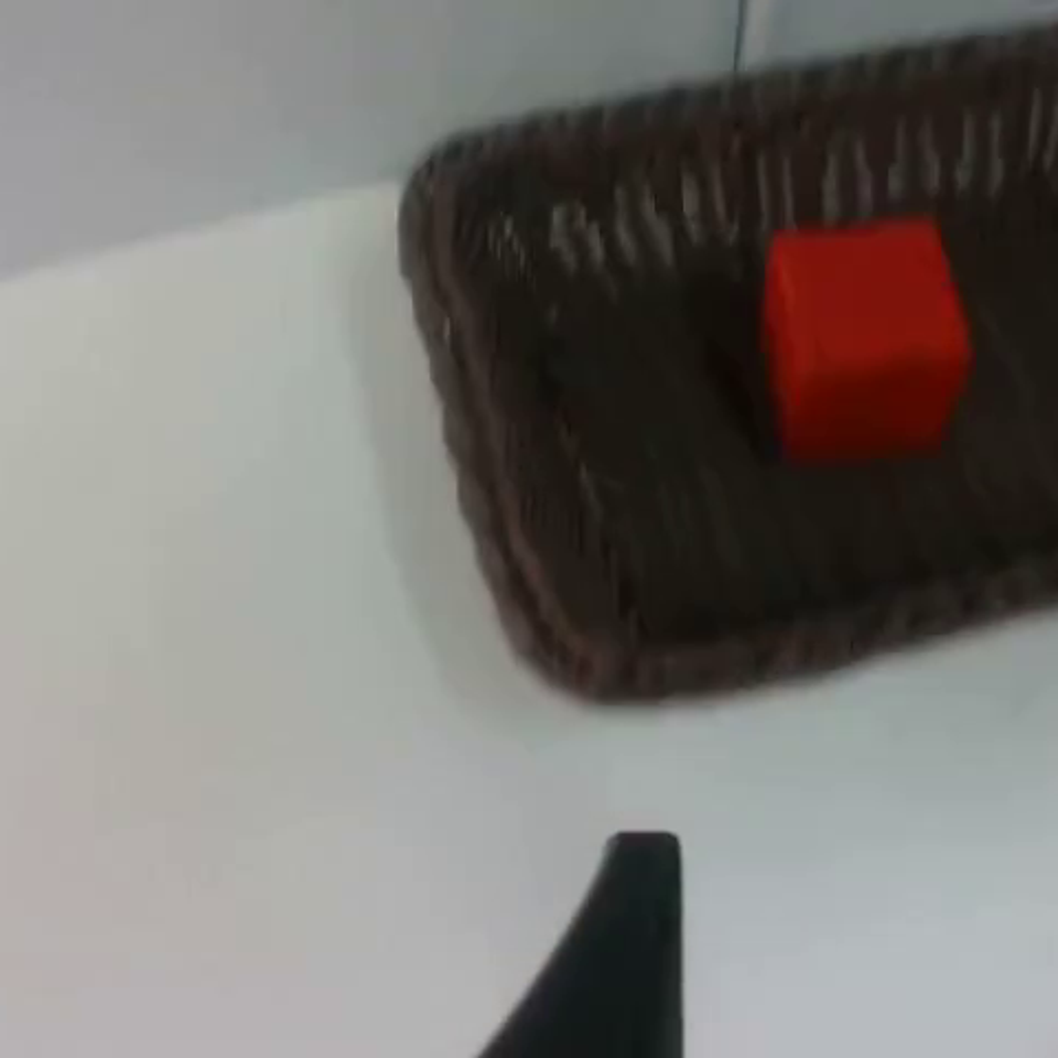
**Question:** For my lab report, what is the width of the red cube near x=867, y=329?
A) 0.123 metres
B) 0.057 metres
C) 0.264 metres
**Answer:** B) 0.057 metres

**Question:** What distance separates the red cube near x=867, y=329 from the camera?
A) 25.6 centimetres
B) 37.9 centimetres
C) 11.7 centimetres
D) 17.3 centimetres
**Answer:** B) 37.9 centimetres

